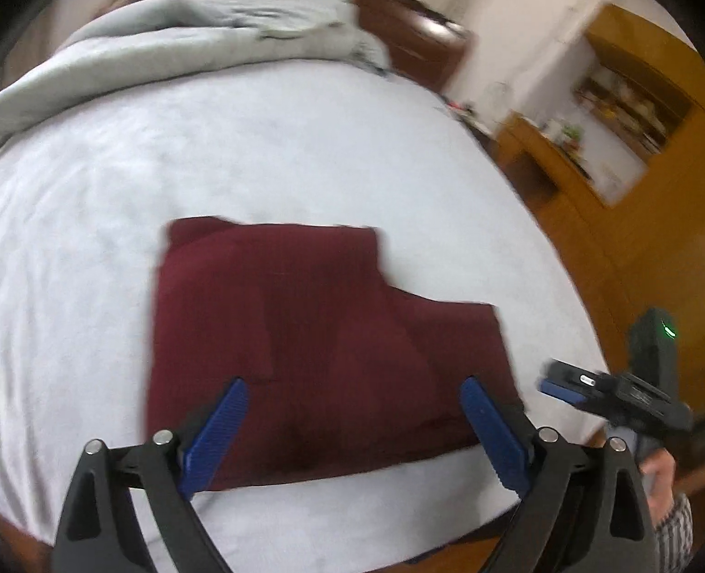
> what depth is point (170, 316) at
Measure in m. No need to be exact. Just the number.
0.17
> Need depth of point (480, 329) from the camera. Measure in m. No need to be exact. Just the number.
0.29
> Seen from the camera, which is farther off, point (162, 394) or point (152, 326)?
point (152, 326)
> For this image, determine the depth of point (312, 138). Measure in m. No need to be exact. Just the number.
0.48
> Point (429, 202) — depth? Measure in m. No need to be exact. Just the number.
0.50
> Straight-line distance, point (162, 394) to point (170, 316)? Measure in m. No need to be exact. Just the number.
0.06
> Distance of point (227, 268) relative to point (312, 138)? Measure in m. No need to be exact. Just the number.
0.39
